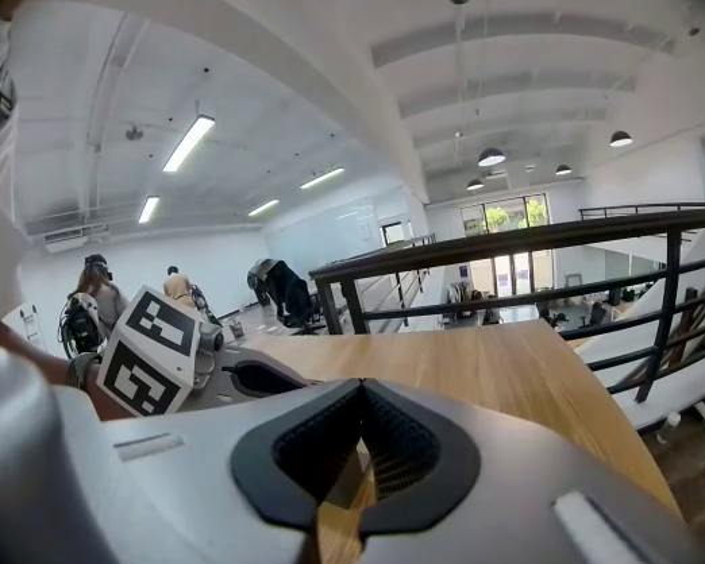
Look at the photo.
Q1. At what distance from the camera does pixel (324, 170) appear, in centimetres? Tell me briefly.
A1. In this image, the depth of pixel (324, 170) is roughly 528.0 centimetres.

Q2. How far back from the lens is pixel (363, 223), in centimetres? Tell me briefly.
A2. Pixel (363, 223) has a depth from the camera of 535.2 centimetres.

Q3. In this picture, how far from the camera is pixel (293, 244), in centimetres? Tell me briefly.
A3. In camera coordinates, pixel (293, 244) has a depth of 598.8 centimetres.

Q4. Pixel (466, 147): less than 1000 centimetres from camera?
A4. Yes.

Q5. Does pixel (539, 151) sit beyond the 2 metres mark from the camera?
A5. Yes.

